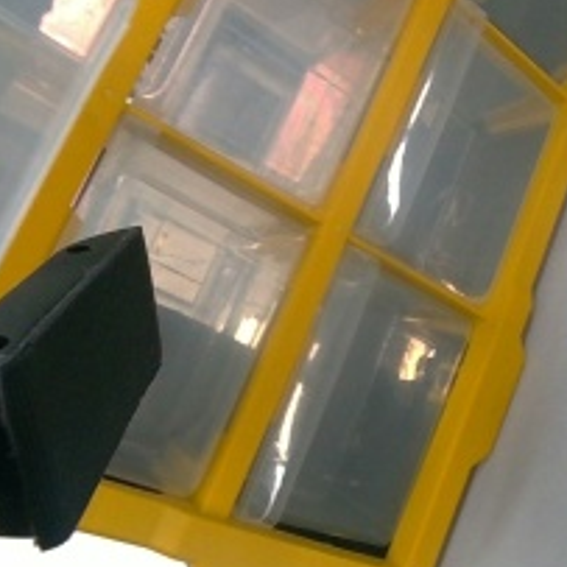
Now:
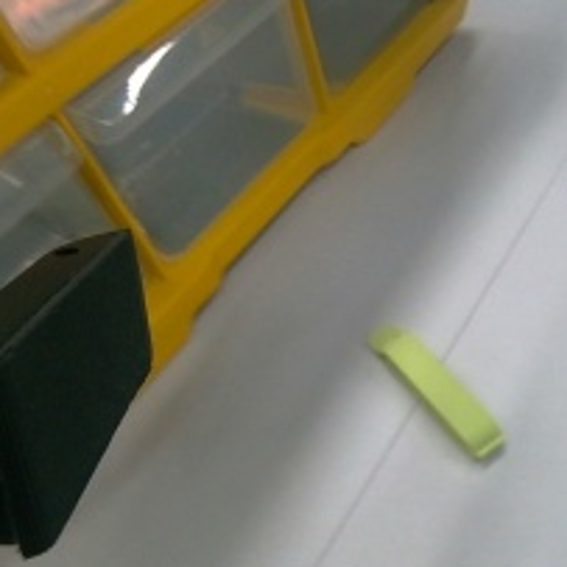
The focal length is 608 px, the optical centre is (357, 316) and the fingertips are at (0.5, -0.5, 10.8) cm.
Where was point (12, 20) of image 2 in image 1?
[296, 192]
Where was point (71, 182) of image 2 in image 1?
[381, 277]
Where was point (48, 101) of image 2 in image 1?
[341, 234]
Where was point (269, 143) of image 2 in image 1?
[528, 156]
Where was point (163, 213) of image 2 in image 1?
[460, 266]
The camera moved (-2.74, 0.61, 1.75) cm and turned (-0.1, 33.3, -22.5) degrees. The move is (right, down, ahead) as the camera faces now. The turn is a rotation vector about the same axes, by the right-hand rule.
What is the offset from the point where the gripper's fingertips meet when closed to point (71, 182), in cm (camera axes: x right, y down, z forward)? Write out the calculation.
In image 1: (381, 277)
Lens distortion: small
Without the rotation = (381, 277) rotated by (0.1, -33.3, 22.5) degrees = (19, 206)
Disparity in x = 19 - 71 = -52 px
Pixels from centre = 19 - 357 = -338 px
Depth = (focal length * move right - pixels from centre * move ahead) / disparity = (608 * (-2.74) - (-338) * 1.75) / (-52) = (-1665.92 - (-591.5)) / (-52) = -1074.42 / (-52) = 20.7 cm
Right of the camera = (x - centre x) * depth / focal length = (71 - 357) * 20.7 / 608 = -9.7 cm
Down from the camera = (y - centre y) * depth / focal length = (182 - 316) * 20.7 / 608 = -4.6 cm
Offset = (right, down, depth) - fingertips = (-9.7, -4.6, 20.7) - (0.5, -0.5, 10.8) = (-10.2, -4.1, 9.9) cm
Between the fingers? no
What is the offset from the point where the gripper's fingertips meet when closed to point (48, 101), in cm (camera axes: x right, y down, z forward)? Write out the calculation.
In image 1: (341, 234)
Lens distortion: small
Without the rotation = (341, 234) rotated by (0.1, -33.3, 22.5) degrees = (-10, 138)
Disparity in x = -10 - 48 = -58 px
Pixels from centre = -10 - 357 = -367 px
Depth = (focal length * move right - pixels from centre * move ahead) / disparity = (608 * (-2.74) - (-367) * 1.75) / (-58) = (-1665.92 - (-642.25)) / (-58) = -1023.67 / (-58) = 17.6 cm
Right of the camera = (x - centre x) * depth / focal length = (48 - 357) * 17.6 / 608 = -8.9 cm
Down from the camera = (y - centre y) * depth / focal length = (101 - 316) * 17.6 / 608 = -6.2 cm
Offset = (right, down, depth) - fingertips = (-8.9, -6.2, 17.6) - (0.5, -0.5, 10.8) = (-9.4, -5.7, 6.8) cm
Between the fingers? no
